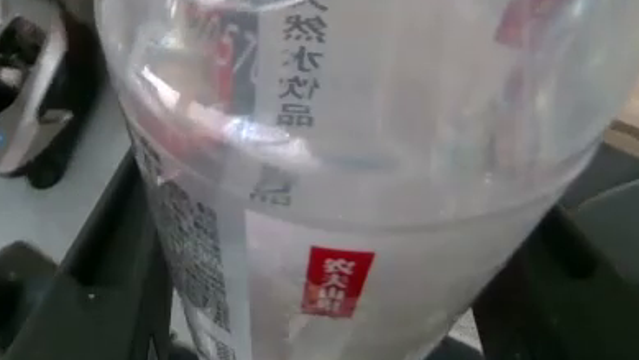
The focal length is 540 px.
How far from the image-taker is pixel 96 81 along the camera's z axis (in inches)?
63.79

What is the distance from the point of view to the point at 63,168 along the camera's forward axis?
1.598m

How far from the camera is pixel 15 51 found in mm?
1598

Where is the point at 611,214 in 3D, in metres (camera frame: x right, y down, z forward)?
(0.484, 0.056, 0.958)

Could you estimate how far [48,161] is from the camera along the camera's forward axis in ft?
5.183

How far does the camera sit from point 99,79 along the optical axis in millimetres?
1611

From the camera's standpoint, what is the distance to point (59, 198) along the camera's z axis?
5.138ft

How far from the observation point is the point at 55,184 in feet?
5.220

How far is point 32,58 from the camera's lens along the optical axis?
1558 mm

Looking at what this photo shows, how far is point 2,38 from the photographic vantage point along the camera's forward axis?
5.068 feet
